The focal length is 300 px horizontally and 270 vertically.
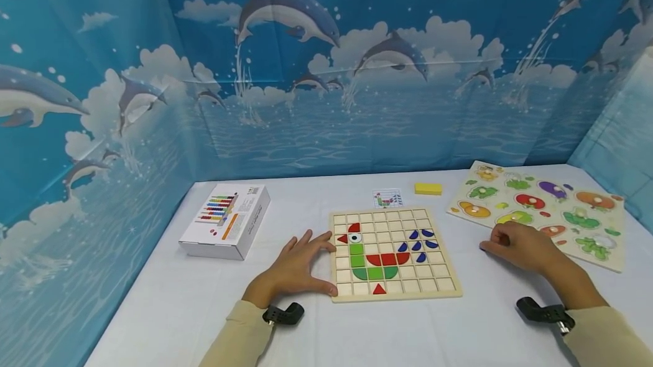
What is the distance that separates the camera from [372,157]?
0.794m

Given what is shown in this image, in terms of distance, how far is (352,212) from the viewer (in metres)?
0.688

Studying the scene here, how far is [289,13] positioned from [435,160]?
528mm

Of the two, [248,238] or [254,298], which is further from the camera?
[248,238]

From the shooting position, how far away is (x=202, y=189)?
810 mm

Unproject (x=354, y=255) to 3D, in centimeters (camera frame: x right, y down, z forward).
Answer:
(5.6, 15.8, 59.4)

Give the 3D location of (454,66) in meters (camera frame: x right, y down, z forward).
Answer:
(0.266, -0.270, 0.603)

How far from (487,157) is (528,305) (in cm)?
41.7

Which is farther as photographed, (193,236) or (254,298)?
(193,236)

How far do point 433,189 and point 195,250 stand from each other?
21.53 inches

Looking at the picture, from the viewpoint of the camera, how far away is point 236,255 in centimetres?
60.3

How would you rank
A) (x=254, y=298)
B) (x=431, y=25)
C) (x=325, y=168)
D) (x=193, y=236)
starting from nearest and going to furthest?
(x=254, y=298) → (x=431, y=25) → (x=193, y=236) → (x=325, y=168)

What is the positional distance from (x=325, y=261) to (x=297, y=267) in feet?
0.252

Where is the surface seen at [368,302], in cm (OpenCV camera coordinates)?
(7.3, 22.8, 52.2)

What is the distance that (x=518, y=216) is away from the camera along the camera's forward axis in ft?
2.024

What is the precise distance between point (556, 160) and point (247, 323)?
2.778 ft

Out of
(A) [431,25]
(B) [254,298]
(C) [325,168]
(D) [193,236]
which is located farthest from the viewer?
(C) [325,168]

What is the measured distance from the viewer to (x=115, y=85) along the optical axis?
0.474 metres

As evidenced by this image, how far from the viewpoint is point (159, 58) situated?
571mm

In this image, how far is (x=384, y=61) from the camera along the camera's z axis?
23.39 inches

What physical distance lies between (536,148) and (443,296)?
1.650 ft

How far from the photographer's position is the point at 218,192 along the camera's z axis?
706 mm

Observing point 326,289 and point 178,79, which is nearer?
point 326,289
